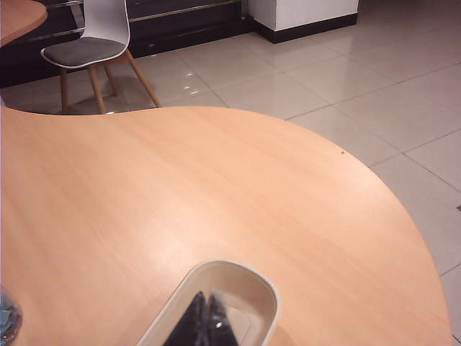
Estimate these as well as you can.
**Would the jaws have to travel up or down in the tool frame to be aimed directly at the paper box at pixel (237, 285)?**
Down

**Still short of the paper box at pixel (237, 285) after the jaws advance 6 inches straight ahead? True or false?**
True

